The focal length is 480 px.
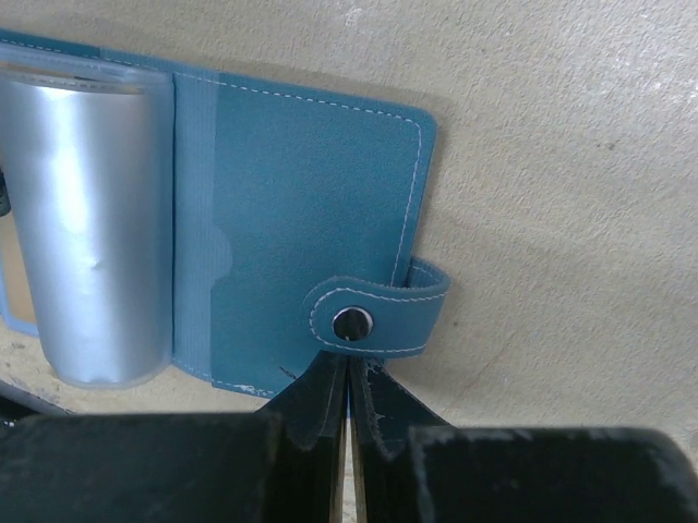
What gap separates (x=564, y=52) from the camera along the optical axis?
111 millimetres

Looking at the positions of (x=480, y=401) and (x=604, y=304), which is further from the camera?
(x=480, y=401)

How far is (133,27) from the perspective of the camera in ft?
0.445

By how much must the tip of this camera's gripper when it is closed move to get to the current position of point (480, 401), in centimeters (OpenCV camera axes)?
(4.2, 1.7, 0.2)

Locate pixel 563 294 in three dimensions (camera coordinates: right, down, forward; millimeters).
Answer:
(60, 9, 131)

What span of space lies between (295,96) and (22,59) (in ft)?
0.254

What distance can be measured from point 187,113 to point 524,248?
100 millimetres

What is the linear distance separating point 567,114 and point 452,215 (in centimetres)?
3.8

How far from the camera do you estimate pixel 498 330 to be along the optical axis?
14.0 centimetres

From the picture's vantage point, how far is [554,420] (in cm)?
14.5

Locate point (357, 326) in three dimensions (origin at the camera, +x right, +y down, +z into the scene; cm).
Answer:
(0.2, 1.6, 11.8)

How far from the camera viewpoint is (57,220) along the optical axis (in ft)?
0.416

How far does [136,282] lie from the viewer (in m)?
0.141

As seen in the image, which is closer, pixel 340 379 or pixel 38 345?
pixel 340 379

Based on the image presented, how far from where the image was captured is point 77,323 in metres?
0.140

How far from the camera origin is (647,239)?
0.394 ft

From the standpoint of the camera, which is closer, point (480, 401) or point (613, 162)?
point (613, 162)

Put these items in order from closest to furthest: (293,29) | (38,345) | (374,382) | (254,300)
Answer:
1. (374,382)
2. (293,29)
3. (254,300)
4. (38,345)

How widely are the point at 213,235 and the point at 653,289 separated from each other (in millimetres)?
124

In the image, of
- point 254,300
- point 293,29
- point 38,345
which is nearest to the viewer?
point 293,29

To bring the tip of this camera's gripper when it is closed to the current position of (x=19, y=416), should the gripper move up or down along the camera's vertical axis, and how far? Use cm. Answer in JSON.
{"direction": "down", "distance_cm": 4.2}

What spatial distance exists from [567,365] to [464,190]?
0.061m

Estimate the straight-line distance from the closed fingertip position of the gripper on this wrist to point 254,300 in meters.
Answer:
0.033

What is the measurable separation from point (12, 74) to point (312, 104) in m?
0.072

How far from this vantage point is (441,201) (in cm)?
13.1

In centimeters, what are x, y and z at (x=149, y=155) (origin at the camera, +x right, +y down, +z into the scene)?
(-5.4, -2.9, 12.9)

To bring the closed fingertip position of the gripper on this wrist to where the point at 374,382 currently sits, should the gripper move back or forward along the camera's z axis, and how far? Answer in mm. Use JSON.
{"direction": "back", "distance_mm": 48}
